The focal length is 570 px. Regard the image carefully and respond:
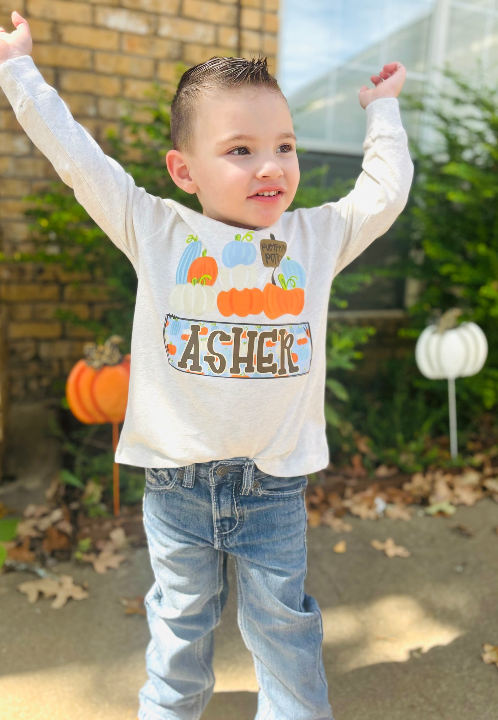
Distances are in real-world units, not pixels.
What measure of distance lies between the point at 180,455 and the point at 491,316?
3.08 metres

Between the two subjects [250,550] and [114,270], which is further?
[114,270]

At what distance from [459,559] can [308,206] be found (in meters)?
1.86

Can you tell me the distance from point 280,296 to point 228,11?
3.20m

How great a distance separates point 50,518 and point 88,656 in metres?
0.83

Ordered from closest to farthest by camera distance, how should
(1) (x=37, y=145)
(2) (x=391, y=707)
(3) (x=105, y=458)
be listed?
(1) (x=37, y=145) → (2) (x=391, y=707) → (3) (x=105, y=458)

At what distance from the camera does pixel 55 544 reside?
2.52 m

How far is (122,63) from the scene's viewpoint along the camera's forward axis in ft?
11.9

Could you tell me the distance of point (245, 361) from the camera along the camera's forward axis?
4.41 ft

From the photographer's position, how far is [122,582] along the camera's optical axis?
238 centimetres

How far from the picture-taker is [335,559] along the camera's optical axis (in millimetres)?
2598

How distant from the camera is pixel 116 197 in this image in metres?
1.37

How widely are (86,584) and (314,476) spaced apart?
135 centimetres

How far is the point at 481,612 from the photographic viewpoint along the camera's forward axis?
228 cm

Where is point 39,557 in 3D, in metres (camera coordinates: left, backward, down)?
(0.90, -2.47, 0.85)

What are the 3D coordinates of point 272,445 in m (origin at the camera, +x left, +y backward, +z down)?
(-0.06, -1.41, 0.21)

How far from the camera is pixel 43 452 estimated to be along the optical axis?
3.34 meters

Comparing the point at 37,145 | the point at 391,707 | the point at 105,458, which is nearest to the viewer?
the point at 37,145

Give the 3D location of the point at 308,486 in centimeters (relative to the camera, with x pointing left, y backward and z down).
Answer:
(-33, -317, 70)

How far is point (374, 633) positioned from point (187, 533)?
1.12 meters

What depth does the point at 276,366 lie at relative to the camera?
53.8 inches

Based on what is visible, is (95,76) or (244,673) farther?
(95,76)

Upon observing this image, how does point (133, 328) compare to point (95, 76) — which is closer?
point (133, 328)
